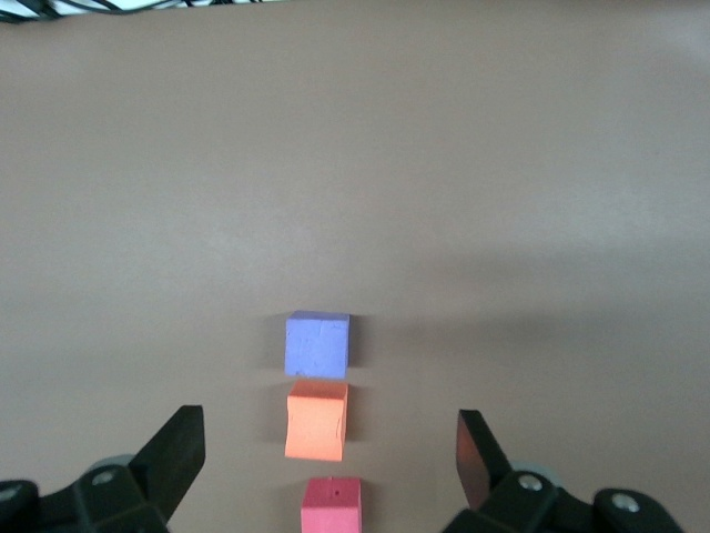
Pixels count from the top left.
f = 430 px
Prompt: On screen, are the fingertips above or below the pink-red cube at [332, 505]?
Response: The fingertips appear above the pink-red cube at [332, 505] in the picture.

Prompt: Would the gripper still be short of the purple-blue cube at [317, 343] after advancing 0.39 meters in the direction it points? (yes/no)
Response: no

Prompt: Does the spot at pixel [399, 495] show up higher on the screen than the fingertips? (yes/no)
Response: No.

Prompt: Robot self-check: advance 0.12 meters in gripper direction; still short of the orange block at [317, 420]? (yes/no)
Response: yes

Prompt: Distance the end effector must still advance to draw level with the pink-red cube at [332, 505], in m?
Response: Estimated 0.267 meters.

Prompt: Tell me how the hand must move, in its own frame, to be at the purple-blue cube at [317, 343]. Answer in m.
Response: Move 0.031 meters to the left, 0.034 meters down and 0.268 meters forward.

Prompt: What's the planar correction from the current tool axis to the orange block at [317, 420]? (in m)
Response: The alignment correction needed for the orange block at [317, 420] in gripper coordinates is 0.031 meters to the left and 0.112 meters down.

